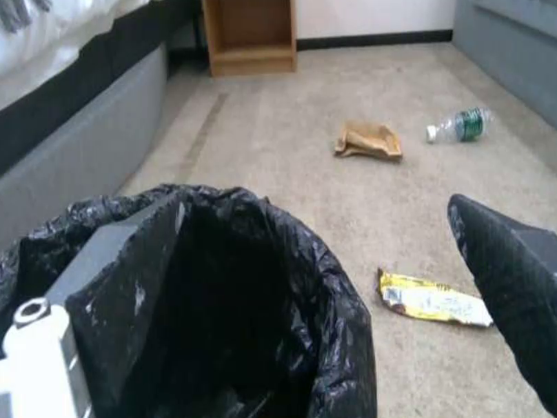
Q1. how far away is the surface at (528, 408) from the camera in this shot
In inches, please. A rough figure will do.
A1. About 16 in

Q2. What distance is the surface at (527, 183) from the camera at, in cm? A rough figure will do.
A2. About 77 cm

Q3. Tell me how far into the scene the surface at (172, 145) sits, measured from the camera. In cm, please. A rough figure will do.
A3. About 106 cm

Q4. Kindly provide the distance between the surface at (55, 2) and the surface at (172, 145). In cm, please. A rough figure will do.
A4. About 48 cm

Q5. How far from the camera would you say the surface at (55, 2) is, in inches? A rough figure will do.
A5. About 24 in

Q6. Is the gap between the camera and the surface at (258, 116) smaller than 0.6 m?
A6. No

